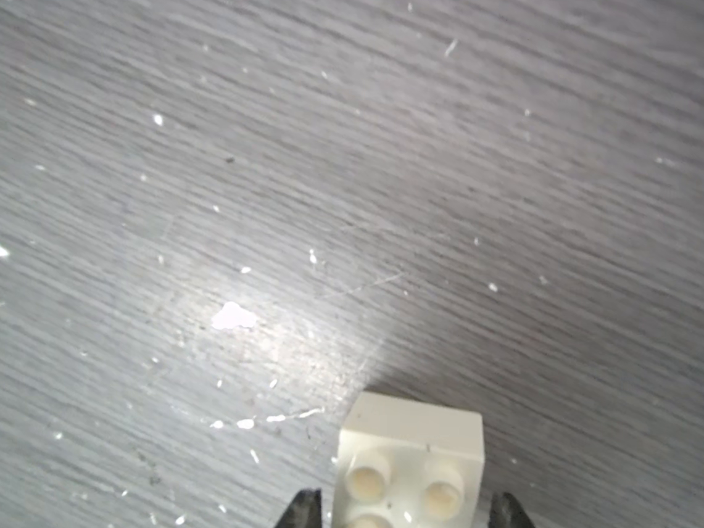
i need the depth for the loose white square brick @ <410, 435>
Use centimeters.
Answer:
8.7
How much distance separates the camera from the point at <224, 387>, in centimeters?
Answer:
11.8
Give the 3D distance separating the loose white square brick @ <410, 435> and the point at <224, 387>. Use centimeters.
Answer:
5.6
